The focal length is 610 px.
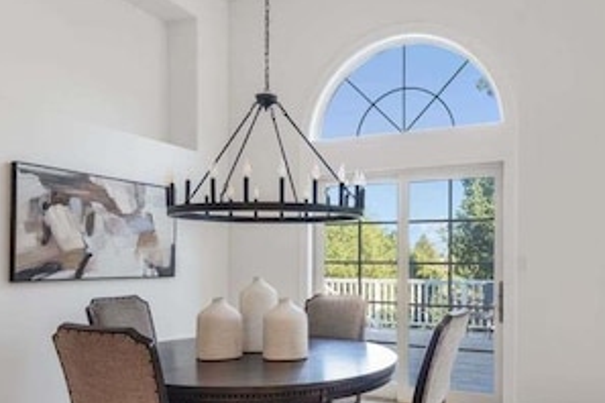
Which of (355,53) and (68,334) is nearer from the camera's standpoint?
(68,334)

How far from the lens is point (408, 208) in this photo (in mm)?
5019

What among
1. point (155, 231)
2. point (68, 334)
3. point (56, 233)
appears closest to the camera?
point (68, 334)

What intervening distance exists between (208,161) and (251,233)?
747 mm

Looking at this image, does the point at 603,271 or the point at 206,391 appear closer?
the point at 206,391

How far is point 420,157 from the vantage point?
490 cm

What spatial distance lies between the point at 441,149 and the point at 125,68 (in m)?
2.62

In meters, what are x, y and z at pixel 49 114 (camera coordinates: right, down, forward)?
(-1.65, -0.55, 4.12)

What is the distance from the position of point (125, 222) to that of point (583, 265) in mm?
3347

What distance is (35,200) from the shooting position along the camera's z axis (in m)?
3.93

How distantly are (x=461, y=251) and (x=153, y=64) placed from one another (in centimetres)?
305

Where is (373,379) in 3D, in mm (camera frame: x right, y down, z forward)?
(308, 771, 2549)

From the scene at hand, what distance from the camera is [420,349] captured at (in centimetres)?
487

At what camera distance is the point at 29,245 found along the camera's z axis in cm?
389

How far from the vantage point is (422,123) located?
5.05 m

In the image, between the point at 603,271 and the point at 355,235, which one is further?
the point at 355,235

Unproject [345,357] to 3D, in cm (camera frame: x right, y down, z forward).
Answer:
(21, 78, 295)

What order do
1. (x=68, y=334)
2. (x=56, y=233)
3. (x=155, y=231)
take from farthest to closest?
(x=155, y=231), (x=56, y=233), (x=68, y=334)

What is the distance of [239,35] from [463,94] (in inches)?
86.4

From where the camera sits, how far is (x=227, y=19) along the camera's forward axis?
5.88m

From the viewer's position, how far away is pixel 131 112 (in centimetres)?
512

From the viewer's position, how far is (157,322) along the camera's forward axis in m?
4.90

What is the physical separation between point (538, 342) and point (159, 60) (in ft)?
12.8
